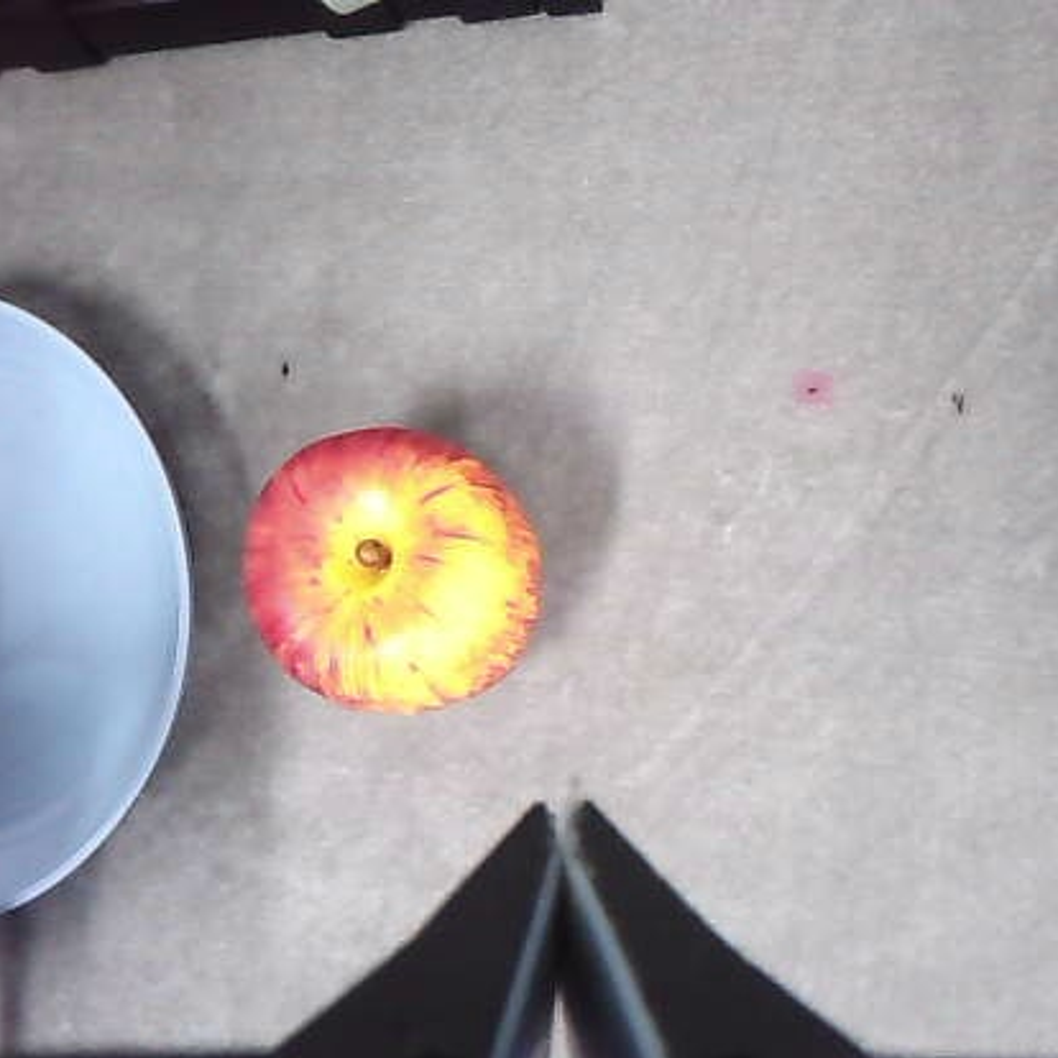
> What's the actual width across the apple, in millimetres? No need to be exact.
About 76 mm
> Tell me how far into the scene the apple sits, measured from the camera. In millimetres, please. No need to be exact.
About 284 mm
